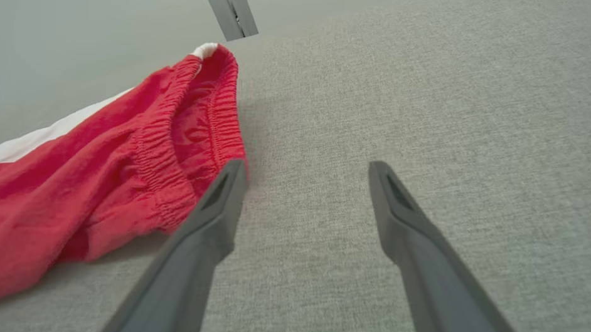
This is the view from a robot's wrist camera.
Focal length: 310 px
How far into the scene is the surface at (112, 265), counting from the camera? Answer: 17.5 cm.
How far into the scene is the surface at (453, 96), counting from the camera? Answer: 19.5 cm.
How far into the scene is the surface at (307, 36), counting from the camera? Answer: 31.8 cm.
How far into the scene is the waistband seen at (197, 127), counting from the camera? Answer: 17.8 cm.
